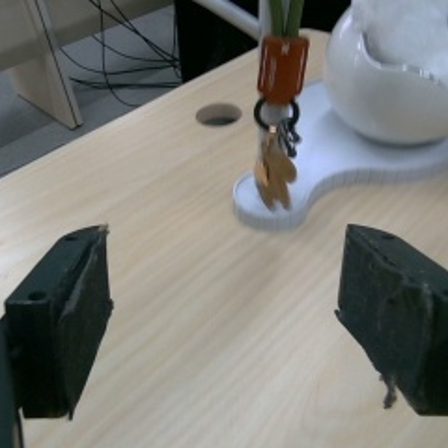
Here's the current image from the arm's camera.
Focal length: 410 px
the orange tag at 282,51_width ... 2.4 centimetres
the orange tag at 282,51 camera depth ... 22.0 centimetres
